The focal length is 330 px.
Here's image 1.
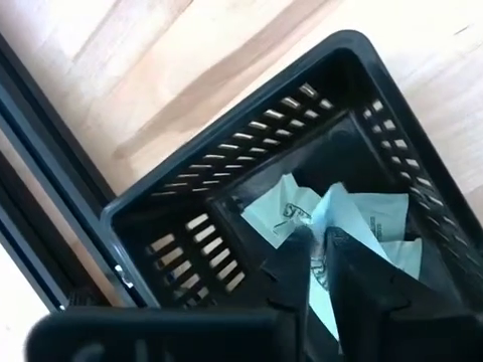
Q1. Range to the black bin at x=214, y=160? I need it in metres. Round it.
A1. 0.13 m.

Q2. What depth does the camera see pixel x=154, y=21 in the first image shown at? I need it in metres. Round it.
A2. 0.17 m.

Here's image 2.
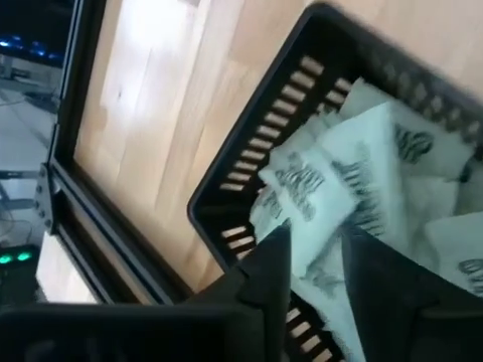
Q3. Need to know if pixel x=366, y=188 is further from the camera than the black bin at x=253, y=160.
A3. No.

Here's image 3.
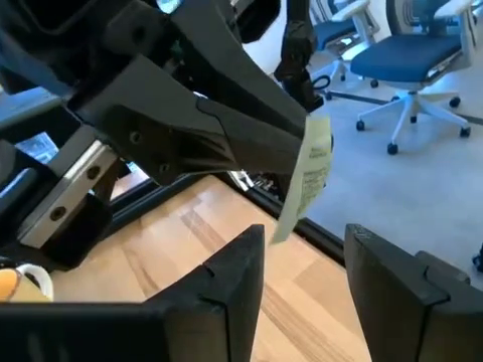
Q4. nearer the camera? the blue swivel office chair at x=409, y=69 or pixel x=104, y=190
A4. Pixel x=104, y=190.

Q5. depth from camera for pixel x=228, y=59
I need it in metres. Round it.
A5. 0.13 m.

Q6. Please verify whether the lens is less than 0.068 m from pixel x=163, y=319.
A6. Yes.

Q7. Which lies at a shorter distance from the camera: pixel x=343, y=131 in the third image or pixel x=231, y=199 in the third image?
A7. Pixel x=231, y=199 in the third image.

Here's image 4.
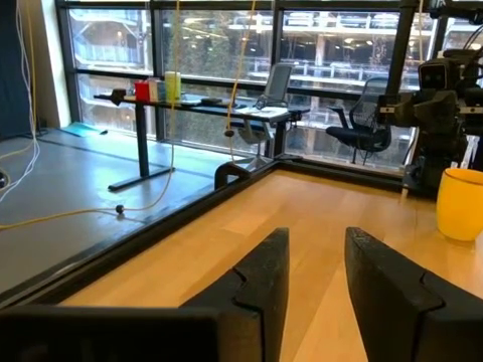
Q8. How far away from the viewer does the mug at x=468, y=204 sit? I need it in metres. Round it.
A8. 0.47 m.

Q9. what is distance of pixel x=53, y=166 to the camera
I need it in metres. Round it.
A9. 3.46 m.

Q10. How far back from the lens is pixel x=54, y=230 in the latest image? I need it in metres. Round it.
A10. 2.28 m.

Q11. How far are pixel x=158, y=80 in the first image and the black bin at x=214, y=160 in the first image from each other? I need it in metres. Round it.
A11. 0.07 m.

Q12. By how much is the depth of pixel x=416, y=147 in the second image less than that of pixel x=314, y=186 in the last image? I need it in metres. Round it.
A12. 0.61 m.

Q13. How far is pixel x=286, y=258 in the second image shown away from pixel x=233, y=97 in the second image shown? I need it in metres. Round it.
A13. 0.15 m.

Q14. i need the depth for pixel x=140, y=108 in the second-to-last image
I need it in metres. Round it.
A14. 0.12 m.

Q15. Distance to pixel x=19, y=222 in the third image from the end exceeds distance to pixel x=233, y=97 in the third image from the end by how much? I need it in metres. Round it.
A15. 2.82 m.

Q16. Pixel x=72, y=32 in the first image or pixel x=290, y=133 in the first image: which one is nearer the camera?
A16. Pixel x=290, y=133 in the first image.

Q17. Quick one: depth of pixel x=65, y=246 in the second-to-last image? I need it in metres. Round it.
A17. 0.16 m.

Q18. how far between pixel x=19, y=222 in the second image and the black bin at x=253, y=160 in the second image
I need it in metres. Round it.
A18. 3.49 m.

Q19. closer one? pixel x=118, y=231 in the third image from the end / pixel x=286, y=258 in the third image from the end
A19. Pixel x=286, y=258 in the third image from the end.

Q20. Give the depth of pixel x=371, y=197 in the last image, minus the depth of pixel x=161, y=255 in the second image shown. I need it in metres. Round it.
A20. 0.39 m.

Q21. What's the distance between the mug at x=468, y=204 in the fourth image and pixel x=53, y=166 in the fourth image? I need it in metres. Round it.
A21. 3.73 m.

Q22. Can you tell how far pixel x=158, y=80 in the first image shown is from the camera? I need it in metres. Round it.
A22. 0.17 m.

